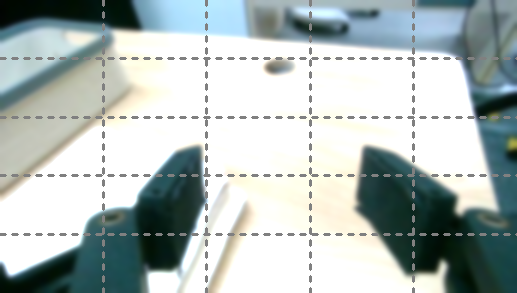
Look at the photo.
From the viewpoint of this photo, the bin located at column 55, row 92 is 0.301 m away.
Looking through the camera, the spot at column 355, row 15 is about 1.931 m away.
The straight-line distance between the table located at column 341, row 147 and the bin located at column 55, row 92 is 0.327 m.
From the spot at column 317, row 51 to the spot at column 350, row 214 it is 0.301 m.
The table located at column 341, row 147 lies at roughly 0.280 m from the camera.
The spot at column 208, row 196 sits 0.201 m from the camera.
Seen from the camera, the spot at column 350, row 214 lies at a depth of 0.225 m.
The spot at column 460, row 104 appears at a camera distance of 0.309 m.
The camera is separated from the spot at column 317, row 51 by 0.436 m.
